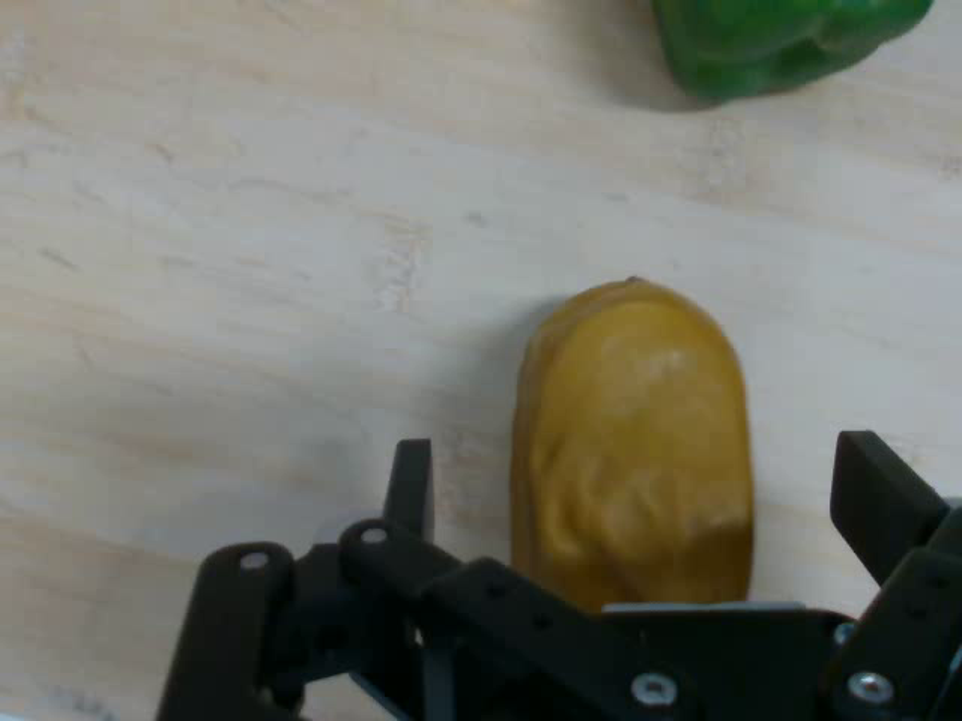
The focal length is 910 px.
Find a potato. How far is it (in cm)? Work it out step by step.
Position in the image: (635, 448)
Edges: (513, 446), (749, 440)
Size in pixels = sqrt((749 - 513)^2 + (446 - 440)^2) = 236 px
Physical size ≈ 5.1 cm
Distance = focal length * physical size / size in pixels = 910 * 5.1 / 236 = 19.7 cm
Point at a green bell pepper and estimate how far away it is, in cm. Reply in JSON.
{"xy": [780, 38], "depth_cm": 20.1}
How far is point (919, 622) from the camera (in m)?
0.105
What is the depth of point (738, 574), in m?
0.190
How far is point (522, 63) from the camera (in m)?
0.245
